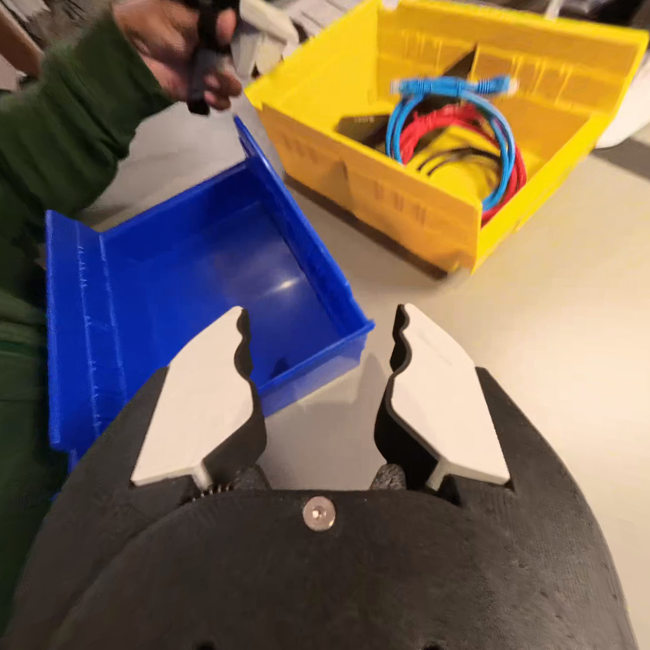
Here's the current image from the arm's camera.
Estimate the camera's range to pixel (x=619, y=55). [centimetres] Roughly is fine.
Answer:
22
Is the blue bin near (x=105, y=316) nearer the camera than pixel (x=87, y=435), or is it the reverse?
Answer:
pixel (x=87, y=435)
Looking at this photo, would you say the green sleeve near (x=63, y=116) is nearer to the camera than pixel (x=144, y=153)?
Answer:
yes
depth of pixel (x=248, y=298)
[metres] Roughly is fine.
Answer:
0.31
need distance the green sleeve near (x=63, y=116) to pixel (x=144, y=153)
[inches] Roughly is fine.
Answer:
8
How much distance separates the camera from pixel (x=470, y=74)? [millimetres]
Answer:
302
